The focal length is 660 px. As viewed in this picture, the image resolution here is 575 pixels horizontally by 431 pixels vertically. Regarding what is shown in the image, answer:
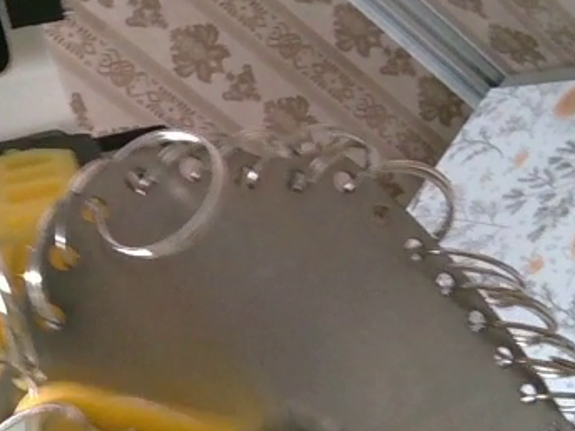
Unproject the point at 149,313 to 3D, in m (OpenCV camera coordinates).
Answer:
(-0.022, 0.016, 0.104)

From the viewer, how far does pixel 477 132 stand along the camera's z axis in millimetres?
741

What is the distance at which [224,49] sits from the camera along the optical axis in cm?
74.3

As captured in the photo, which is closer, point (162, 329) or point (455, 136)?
point (162, 329)

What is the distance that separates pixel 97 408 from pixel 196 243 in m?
0.03

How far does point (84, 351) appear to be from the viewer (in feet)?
0.32

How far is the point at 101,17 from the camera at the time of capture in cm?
69.6

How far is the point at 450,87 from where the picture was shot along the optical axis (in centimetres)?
82.9

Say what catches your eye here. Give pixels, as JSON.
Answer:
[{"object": "round metal disc", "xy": [326, 304]}]

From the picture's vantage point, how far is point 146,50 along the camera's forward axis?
71.5cm

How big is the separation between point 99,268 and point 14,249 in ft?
0.05

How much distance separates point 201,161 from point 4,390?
0.05 metres

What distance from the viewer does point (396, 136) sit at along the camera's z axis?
0.82m

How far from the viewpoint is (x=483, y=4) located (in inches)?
27.97

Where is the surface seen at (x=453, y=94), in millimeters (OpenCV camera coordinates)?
(201, -149, 837)

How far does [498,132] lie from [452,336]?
2.021 ft

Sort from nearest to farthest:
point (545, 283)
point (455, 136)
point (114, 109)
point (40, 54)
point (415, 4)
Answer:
1. point (40, 54)
2. point (545, 283)
3. point (114, 109)
4. point (415, 4)
5. point (455, 136)

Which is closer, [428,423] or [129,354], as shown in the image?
[129,354]
